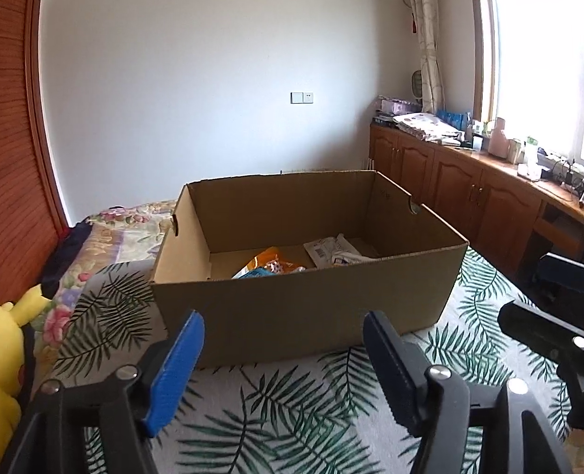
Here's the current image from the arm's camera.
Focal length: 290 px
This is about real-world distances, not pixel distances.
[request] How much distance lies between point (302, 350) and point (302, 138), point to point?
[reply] 6.1 ft.
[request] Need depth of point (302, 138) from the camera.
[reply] 6.4 ft.
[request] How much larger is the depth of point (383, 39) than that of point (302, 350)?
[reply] 4.7 ft.
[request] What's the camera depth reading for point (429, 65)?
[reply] 5.1 ft.
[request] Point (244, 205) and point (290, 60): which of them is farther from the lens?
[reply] Point (290, 60).
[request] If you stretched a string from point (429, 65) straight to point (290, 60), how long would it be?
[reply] 3.1 ft.
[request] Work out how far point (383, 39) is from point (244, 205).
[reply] 6.8 ft.
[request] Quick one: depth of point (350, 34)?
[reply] 5.4 ft.
